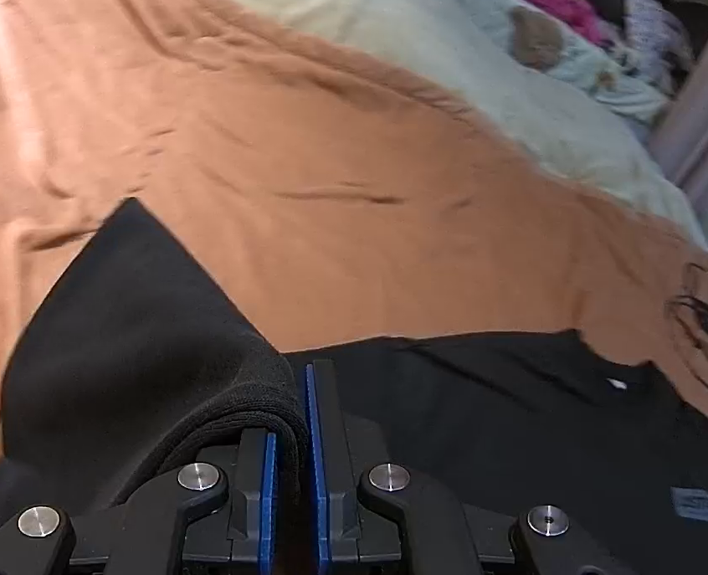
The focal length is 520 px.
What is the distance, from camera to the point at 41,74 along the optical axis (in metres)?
0.419

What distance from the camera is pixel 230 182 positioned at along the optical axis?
0.485 m

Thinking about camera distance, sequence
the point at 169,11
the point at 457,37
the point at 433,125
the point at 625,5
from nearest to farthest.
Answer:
the point at 169,11, the point at 433,125, the point at 457,37, the point at 625,5

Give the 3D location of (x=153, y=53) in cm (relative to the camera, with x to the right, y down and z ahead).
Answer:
(-24.1, -28.4, 54.8)

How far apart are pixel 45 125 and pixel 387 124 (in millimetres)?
423

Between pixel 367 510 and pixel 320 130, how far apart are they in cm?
56.8

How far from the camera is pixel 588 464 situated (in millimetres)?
422

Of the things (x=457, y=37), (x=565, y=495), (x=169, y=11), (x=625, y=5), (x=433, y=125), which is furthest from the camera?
(x=625, y=5)

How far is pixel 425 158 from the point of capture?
25.61 inches

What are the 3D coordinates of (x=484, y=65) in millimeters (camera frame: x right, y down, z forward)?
(250, -397, 861)

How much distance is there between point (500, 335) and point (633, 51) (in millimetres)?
1329

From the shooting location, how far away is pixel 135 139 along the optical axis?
0.468 metres

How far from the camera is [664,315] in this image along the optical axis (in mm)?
685

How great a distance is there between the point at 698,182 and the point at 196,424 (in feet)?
5.873

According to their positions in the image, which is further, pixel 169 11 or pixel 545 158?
pixel 545 158

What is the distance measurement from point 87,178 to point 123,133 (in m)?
0.089

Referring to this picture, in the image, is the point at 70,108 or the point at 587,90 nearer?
the point at 70,108

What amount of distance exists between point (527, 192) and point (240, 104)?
1.387 feet

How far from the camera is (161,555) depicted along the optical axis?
6.2 cm

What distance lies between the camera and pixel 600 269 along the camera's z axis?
2.215 ft

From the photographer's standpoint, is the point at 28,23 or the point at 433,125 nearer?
the point at 28,23

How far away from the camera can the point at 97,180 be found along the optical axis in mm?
406

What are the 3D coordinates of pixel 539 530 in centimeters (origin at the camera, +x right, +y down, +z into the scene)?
(2.9, 3.8, 7.0)
